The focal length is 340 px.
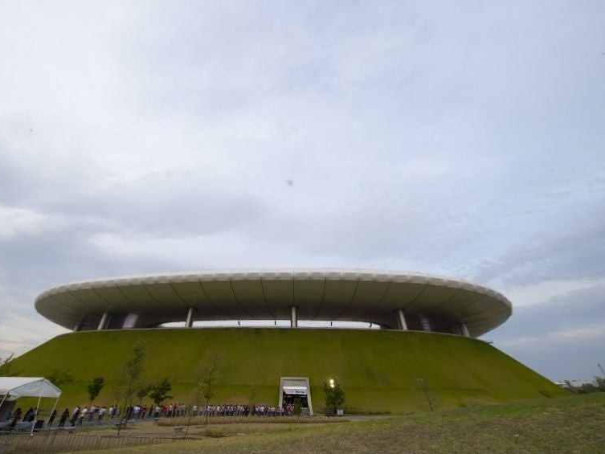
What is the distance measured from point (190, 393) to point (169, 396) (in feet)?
9.68

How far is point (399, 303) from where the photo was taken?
43176 millimetres

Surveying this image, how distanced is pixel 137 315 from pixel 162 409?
23.0 meters

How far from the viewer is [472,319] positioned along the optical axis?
50.3 metres

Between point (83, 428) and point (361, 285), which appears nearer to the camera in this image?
point (83, 428)

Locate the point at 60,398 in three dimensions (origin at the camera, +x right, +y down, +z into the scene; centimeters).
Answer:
(-2297, 1644, 3094)

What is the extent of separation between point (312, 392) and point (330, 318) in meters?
20.8

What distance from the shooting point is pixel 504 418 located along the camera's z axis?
1065cm

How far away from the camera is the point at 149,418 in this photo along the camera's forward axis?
88.5ft

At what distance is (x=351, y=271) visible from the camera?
37.3 meters

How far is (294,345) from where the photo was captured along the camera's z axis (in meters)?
37.7

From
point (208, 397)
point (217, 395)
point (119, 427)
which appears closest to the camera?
point (119, 427)

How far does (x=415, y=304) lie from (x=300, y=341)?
50.5 ft

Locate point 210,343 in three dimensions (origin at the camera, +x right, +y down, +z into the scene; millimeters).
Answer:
(-10649, 13568, 38557)

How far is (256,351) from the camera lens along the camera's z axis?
121 feet

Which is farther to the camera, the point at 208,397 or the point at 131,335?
the point at 131,335

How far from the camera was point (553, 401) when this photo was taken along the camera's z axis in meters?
13.0

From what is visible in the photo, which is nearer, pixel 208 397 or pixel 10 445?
pixel 10 445

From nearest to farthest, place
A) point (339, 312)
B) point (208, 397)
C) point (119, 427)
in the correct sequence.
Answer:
point (119, 427) → point (208, 397) → point (339, 312)

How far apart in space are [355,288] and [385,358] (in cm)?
782

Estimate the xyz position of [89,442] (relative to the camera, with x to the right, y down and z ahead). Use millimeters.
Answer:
(-8686, 8855, 13359)

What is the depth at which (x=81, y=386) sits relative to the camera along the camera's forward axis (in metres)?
32.0

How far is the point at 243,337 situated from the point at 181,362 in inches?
289
